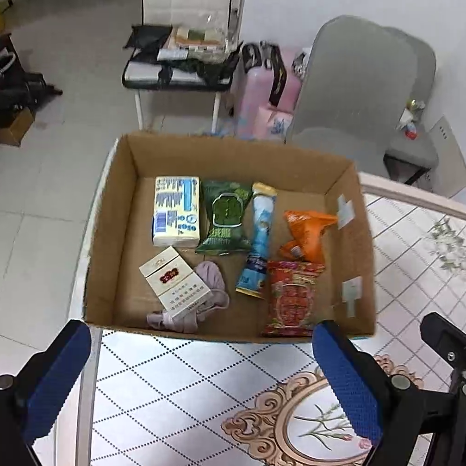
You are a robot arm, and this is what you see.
<question>To back away from the open cardboard box at (115,245), should the gripper move toward the right or left side of the image?
[a] left
[b] right</question>
<answer>b</answer>
<question>After the tissue pack at (176,211) and the blue tube pack at (258,240) trade places, the tissue pack at (176,211) ends up on which side of where it started in the image, left or right?
[a] left
[b] right</question>
<answer>b</answer>
